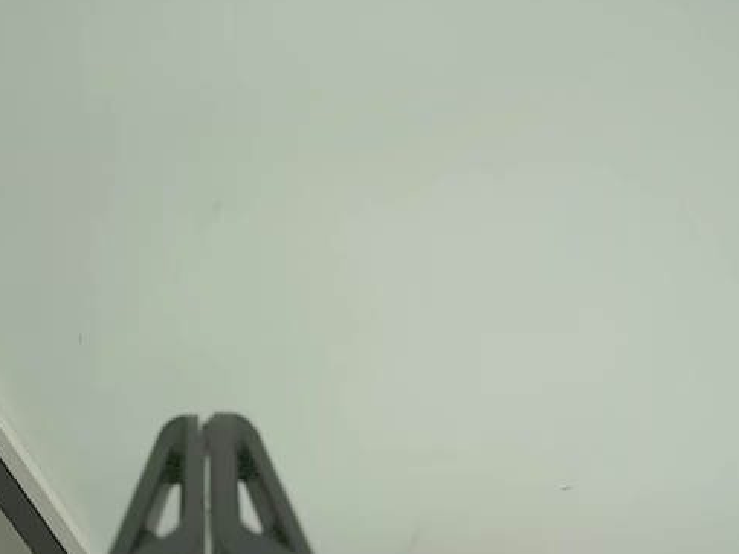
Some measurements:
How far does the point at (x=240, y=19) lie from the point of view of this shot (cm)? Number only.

58.9

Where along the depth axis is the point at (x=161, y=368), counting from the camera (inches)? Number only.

27.8

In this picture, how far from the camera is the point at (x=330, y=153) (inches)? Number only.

25.1

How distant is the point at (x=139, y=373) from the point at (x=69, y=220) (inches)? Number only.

6.6

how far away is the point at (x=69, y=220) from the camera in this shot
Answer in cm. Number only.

63.6

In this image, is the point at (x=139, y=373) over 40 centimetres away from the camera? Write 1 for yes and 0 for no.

1

